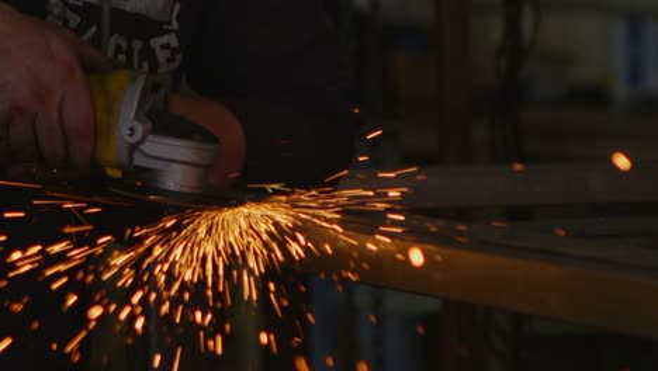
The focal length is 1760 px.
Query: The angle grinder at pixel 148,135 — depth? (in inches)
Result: 60.3 inches
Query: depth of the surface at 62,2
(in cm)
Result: 178.9 centimeters
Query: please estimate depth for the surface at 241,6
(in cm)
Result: 192.7 centimeters
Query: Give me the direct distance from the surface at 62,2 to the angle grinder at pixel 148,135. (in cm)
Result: 31.7 centimeters
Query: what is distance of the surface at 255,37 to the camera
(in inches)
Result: 75.7 inches
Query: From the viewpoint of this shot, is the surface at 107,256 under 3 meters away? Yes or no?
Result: yes
